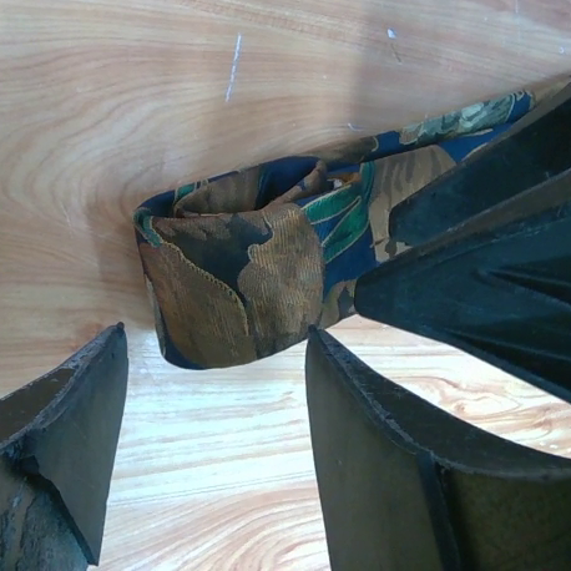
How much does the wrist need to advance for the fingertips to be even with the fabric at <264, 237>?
approx. 2.2cm
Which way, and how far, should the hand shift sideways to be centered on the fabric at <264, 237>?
right: 1.3cm
